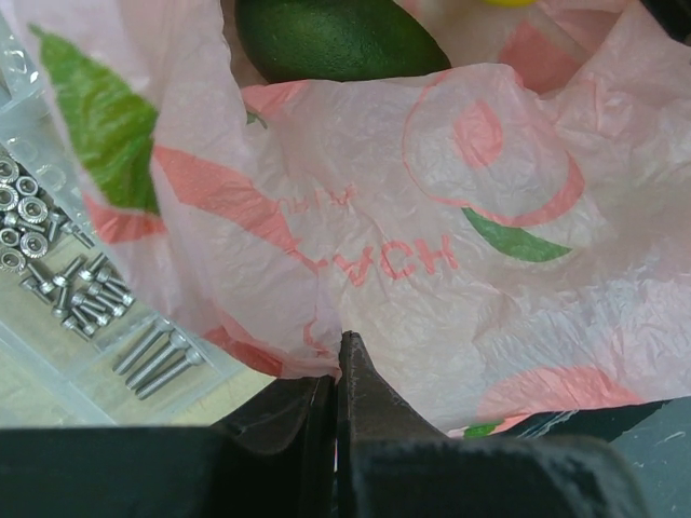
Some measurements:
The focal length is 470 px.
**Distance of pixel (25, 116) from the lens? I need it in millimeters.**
222 millimeters from the camera.

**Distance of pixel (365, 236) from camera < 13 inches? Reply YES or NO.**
YES

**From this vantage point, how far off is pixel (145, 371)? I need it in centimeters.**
Roughly 26.7 centimeters from the viewpoint.

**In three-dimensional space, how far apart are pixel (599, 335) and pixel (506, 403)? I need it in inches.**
My estimate is 1.9 inches.

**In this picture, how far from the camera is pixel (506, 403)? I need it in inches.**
The depth is 7.8 inches.

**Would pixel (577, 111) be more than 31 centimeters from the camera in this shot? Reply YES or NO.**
NO

